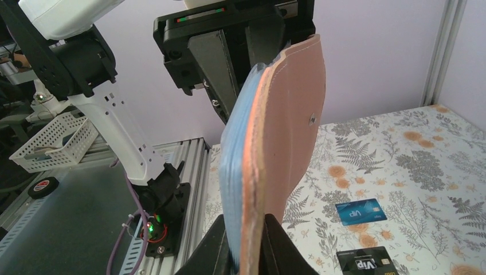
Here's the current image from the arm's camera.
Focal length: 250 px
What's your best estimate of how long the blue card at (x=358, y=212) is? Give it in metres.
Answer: 0.087 metres
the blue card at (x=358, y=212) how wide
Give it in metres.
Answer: 0.049 metres
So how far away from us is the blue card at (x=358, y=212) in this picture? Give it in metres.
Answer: 0.497 metres
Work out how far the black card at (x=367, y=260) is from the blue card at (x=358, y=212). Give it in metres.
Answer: 0.101 metres
